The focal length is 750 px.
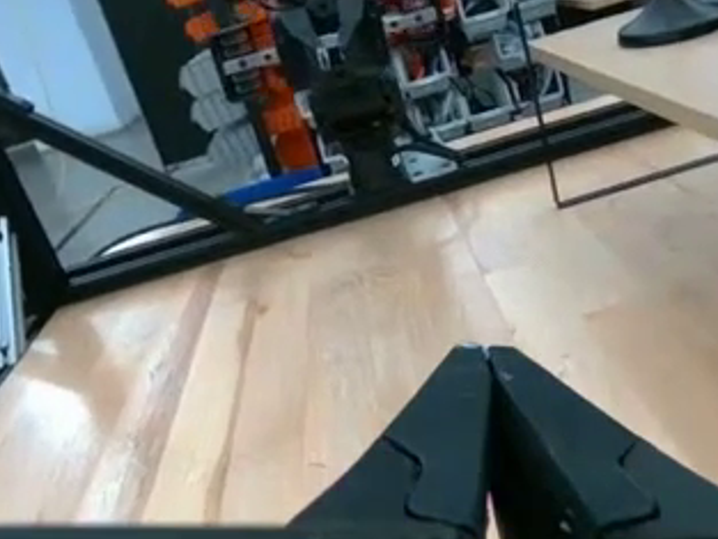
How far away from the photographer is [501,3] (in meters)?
2.249

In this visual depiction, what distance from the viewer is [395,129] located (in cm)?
76.5

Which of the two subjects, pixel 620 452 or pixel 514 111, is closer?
pixel 620 452

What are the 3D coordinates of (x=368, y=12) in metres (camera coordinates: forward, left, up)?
(0.565, -0.008, 0.198)

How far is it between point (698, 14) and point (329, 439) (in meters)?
0.348

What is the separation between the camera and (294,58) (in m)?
0.561

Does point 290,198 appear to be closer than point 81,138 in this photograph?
No

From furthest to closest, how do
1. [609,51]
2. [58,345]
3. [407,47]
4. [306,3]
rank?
[407,47]
[58,345]
[306,3]
[609,51]

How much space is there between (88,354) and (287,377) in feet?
0.772

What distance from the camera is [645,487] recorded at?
0.063 m

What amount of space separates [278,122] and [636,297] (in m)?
2.562

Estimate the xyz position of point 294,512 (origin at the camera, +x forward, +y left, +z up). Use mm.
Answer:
(392, 33, -127)

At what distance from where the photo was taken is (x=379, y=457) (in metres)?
0.071

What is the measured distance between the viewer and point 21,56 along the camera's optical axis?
15.817 ft

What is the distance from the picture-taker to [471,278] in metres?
0.572

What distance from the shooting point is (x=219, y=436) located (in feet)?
1.578

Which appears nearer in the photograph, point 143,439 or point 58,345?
point 143,439

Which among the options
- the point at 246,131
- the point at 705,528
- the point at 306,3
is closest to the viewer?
the point at 705,528

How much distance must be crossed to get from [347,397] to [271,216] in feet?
1.129

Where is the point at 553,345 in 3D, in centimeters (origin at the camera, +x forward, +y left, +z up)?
(45.6, -12.2, -4.7)

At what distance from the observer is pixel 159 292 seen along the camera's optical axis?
0.758 meters

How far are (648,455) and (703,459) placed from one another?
0.996ft

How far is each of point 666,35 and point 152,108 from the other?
15.254 feet
